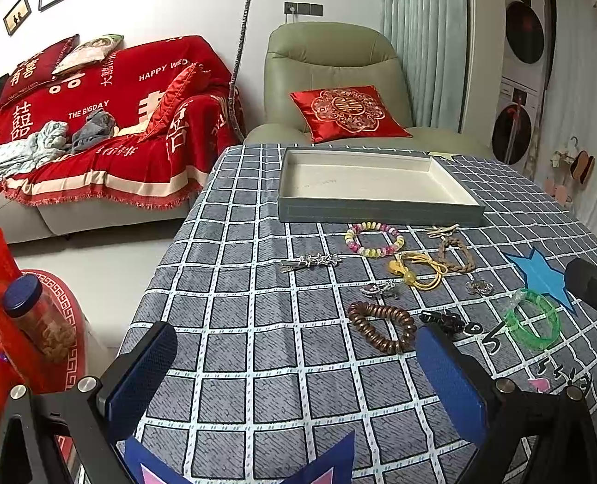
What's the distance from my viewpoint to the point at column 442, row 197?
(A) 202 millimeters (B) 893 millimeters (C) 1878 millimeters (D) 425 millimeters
(D) 425 millimeters
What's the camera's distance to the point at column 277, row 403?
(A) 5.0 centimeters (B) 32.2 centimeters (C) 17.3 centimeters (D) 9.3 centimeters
(C) 17.3 centimeters
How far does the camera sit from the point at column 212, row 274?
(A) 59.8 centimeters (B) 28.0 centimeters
(B) 28.0 centimeters
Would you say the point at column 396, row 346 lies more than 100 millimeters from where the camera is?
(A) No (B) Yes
(B) Yes
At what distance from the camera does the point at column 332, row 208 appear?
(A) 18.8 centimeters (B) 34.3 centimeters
(B) 34.3 centimeters
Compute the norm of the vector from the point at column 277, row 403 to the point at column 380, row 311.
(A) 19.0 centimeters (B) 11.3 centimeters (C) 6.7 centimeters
(B) 11.3 centimeters
